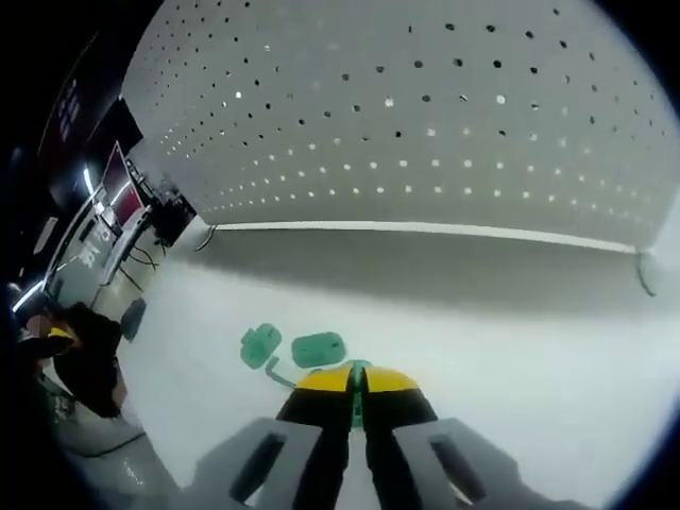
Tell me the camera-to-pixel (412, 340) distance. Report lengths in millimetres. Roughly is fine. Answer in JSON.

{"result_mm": 152}

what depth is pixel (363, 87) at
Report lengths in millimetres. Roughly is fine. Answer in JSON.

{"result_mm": 121}

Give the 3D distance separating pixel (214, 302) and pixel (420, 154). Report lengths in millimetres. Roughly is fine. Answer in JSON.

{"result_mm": 283}

